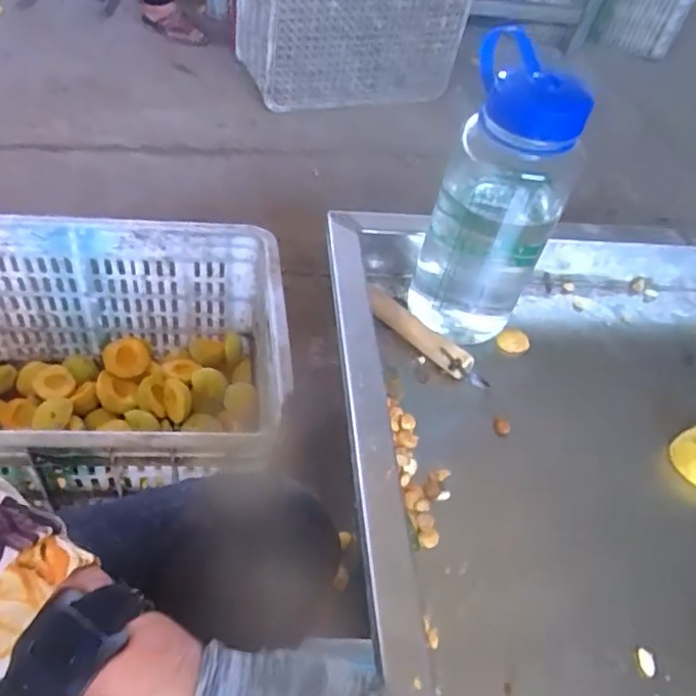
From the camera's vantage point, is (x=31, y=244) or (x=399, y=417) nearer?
(x=399, y=417)

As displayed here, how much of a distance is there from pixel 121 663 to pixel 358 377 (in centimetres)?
25.3

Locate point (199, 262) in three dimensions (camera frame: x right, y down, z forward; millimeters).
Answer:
(-209, -117, 840)

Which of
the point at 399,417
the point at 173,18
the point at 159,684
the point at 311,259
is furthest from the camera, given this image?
the point at 173,18

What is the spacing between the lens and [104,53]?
5.548ft

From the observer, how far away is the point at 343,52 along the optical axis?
5.126 feet

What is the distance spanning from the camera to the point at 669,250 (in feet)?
2.019

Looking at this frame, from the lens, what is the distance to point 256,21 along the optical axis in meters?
1.554

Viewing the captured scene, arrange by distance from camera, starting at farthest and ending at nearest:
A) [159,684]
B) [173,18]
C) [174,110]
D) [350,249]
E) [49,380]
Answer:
[173,18] → [174,110] → [49,380] → [350,249] → [159,684]

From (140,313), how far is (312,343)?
0.305 m

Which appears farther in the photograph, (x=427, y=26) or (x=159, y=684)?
(x=427, y=26)

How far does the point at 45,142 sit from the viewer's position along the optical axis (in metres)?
1.370

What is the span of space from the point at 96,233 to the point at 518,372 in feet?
1.850

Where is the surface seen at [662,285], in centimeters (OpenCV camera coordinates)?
(30.7, -5.8, 65.0)

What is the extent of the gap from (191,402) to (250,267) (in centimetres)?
21.2

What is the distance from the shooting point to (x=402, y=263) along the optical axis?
600mm

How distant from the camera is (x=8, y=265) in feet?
2.604

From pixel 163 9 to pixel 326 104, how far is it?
1.981ft

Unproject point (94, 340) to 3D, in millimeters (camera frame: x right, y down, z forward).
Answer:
(-401, -10, 923)

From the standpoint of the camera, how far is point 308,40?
4.979 feet

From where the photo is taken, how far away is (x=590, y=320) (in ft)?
2.019

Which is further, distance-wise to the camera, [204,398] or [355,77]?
[355,77]

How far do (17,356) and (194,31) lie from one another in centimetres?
119.8
